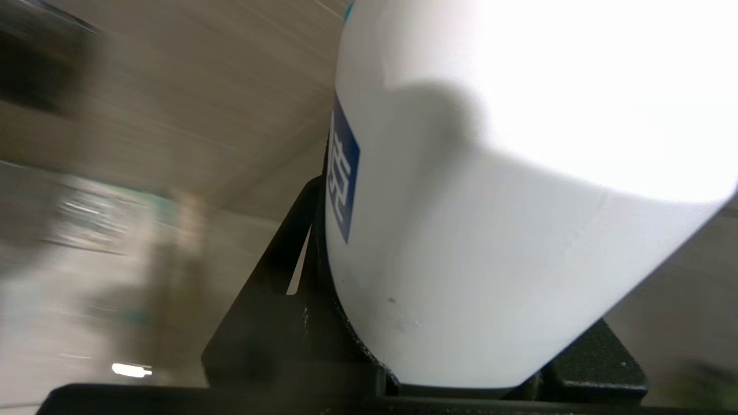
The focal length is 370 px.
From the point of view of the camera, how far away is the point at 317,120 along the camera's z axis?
0.471 m
